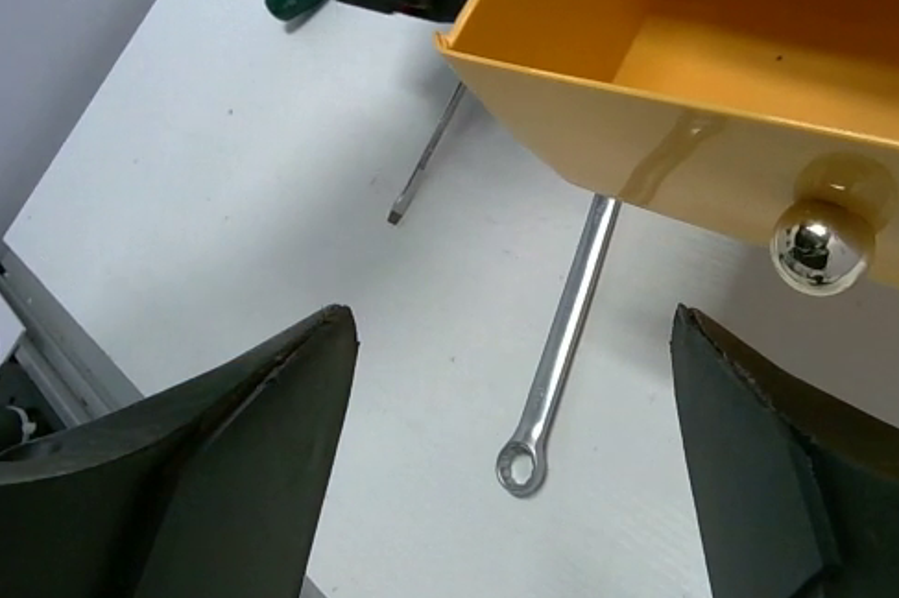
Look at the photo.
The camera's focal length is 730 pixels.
The along-axis distance from the fingertips to the drawer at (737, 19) works out to 13 cm.
The along-axis distance from the fingertips to the small metal knob works out to 2 cm.
To be in line with the small metal knob, the fingertips should slide 7 cm to the right.
The horizontal offset in the image from the tool tip to the drawer is 7 cm to the right.
